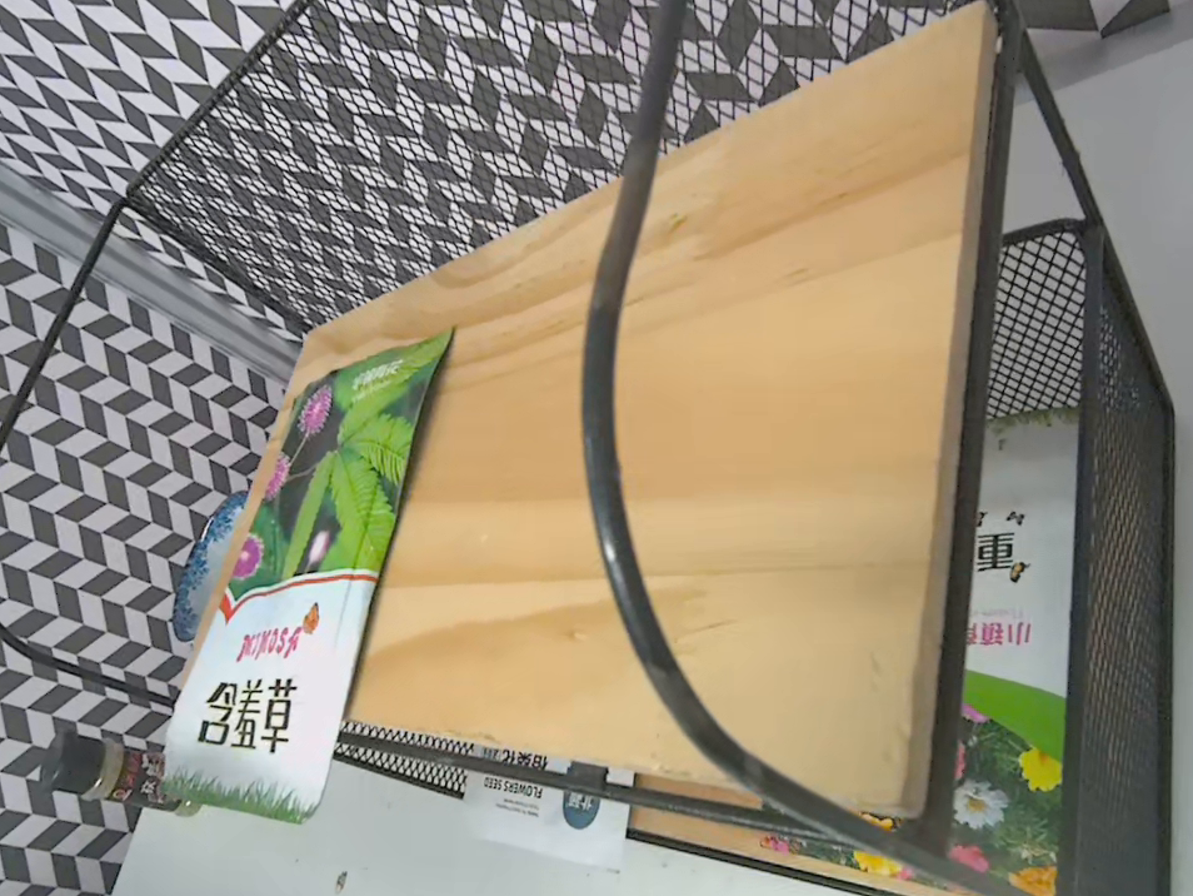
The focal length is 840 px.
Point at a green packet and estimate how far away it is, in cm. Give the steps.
Pixel: (256, 717)
Opposite edges: (231, 808), (357, 362)
Apparent span = sqrt((357 - 231)**2 + (808 - 362)**2) = 463 px
Actual span ~ 13.8 cm
Depth = focal length * actual span / apparent span = 840 * 13.8 / 463 = 25.0 cm
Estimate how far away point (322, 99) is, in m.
0.503
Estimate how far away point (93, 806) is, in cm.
80.0
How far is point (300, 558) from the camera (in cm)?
26.5
